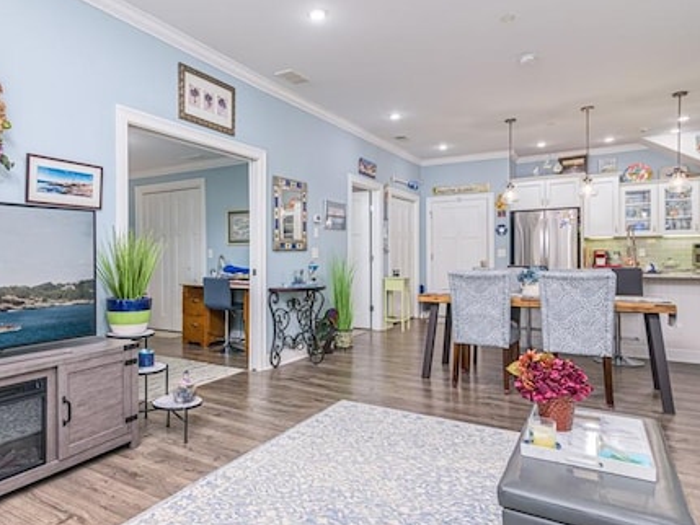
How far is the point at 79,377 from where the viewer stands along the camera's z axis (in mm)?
2317

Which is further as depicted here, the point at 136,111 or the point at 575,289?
the point at 575,289

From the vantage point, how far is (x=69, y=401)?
2261 mm

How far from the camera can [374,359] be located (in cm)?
519

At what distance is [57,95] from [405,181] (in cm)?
607

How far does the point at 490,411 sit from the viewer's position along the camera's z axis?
3596 mm

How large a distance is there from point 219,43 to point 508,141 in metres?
5.02

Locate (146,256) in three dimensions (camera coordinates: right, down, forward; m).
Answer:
(-1.32, -0.04, 2.83)

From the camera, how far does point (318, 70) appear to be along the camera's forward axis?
14.2 feet

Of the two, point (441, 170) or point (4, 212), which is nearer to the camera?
point (4, 212)

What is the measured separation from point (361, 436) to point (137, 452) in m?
1.37

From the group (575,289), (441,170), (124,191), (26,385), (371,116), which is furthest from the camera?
(441,170)

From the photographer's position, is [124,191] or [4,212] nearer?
[4,212]

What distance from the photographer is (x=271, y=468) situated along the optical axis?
2484mm

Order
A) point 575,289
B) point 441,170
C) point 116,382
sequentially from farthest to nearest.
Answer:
point 441,170, point 575,289, point 116,382

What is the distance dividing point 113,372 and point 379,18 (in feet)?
9.89

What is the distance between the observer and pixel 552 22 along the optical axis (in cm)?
364

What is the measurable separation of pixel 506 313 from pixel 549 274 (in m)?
0.48

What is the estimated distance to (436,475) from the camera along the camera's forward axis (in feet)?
8.29

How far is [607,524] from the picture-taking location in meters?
1.39

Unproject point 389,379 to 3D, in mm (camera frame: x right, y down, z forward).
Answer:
(330, 1074, 4404)

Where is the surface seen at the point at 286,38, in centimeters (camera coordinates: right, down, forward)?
(-52, -179, 364)

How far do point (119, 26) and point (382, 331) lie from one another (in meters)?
5.22
